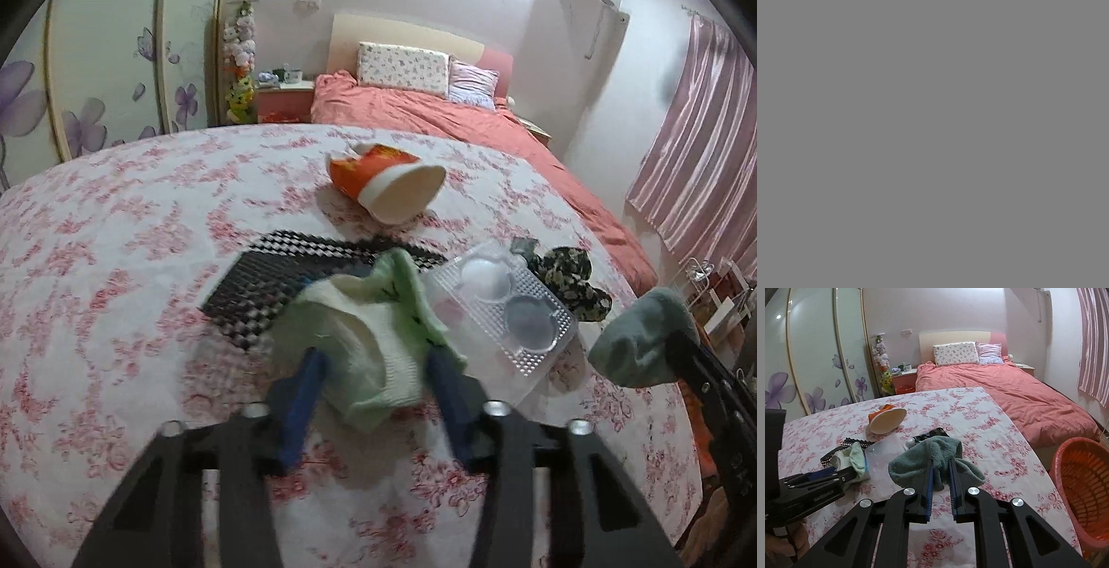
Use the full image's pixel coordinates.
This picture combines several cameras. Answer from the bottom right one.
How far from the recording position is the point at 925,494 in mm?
76

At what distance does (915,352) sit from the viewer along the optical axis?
206.2 cm

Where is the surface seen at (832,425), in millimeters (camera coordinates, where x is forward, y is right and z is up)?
(369, -331, 9)

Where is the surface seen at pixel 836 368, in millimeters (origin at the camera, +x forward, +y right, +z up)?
(1205, -1121, 655)

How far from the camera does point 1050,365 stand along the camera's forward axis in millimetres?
2018

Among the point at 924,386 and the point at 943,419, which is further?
the point at 924,386

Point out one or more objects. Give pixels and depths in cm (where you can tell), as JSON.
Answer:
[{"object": "grey-green sock", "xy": [919, 460], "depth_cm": 12.6}, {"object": "orange basket", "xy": [1091, 491]}, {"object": "red bed", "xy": [1000, 388], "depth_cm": 112.7}, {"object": "table", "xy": [966, 406], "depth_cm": 35.8}]

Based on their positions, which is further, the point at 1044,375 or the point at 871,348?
the point at 1044,375

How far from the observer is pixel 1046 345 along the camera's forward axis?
1.909 m

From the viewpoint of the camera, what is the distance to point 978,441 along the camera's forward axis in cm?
24.9

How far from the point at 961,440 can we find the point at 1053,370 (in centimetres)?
304.2

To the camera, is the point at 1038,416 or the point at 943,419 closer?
the point at 943,419

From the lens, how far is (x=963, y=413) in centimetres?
33.0

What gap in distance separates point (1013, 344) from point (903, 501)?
2.795m

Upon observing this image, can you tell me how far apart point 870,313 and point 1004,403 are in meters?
2.381

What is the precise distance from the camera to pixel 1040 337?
72.01 inches

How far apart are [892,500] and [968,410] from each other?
0.304 m

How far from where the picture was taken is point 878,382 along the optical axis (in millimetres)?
2193
